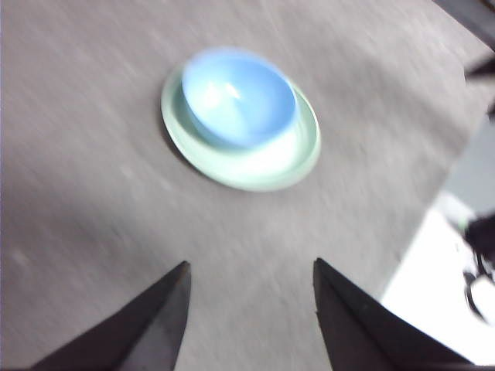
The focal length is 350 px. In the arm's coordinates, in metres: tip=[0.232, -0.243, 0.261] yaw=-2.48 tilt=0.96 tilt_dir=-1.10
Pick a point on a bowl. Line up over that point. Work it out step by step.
Bowl: at (239, 97)
Going straight down, the gripper lands at: (187, 358)
Error right in the image ≈ 0.036 m
Error up in the image ≈ 0.318 m
Image right, in the arm's axes = (cos(yaw), sin(yaw)) = (cos(-2.48), sin(-2.48)) = (-0.789, -0.614)
Image up, in the arm's axes = (-sin(yaw), cos(yaw)) = (0.614, -0.789)
Move = error right · image right + error up · image up = 0.036 · (-0.789, -0.614) + 0.318 · (0.614, -0.789) = (0.167, -0.273) m
Target = tip + move = (0.232, -0.243) + (0.167, -0.273) = (0.399, -0.516) m
Length of the move = √(0.167² + (-0.273)²) = 0.320 m
Lined up already (within 0.02 m)? 0.320 ≥ 0.02, so no
